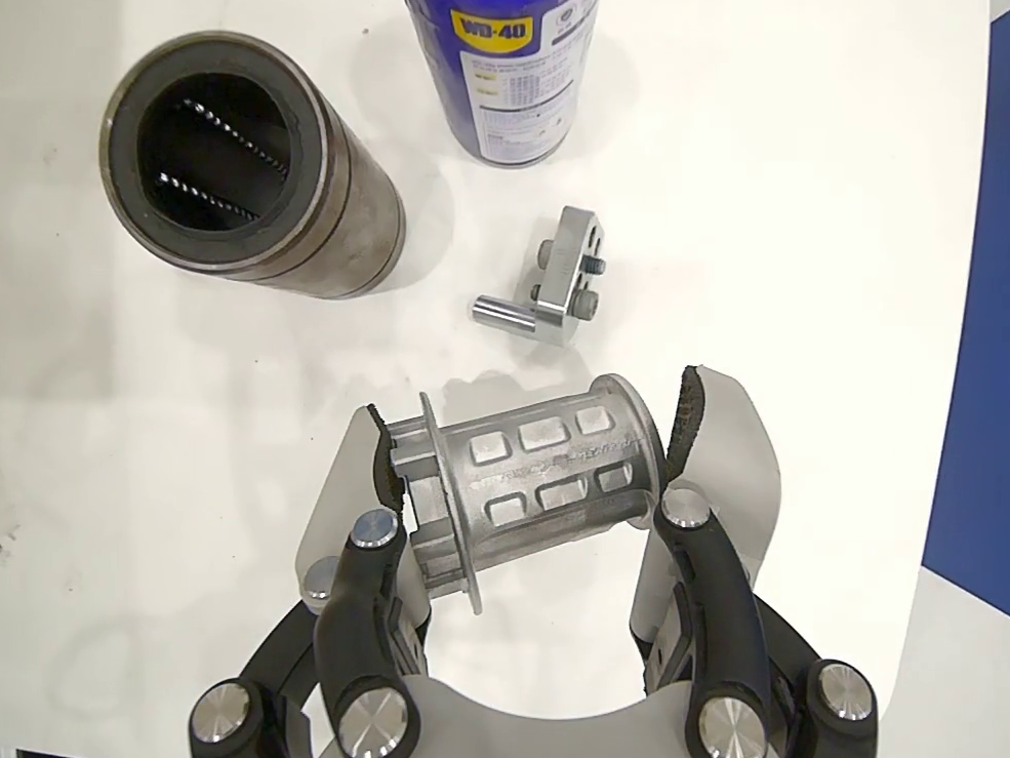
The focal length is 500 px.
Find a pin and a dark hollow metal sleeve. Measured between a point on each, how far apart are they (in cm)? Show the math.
Pin: at (505, 314), depth: about 16.3 cm
Dark hollow metal sleeve: at (252, 174), depth: about 13.6 cm
Gap in the image plane: about 7.6 cm
Depth gap = 16.3 - 13.6 = 2.7 cm
Total distance = sqrt(gap in the image plane^2 + depth gap^2) = sqrt(7.6^2 + 2.7^2) = 8.1 cm
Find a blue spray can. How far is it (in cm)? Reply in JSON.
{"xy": [507, 11], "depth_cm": 8.8}
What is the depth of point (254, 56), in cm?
9.8
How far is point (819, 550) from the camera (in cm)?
19.7
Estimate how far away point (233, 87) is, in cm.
10.4
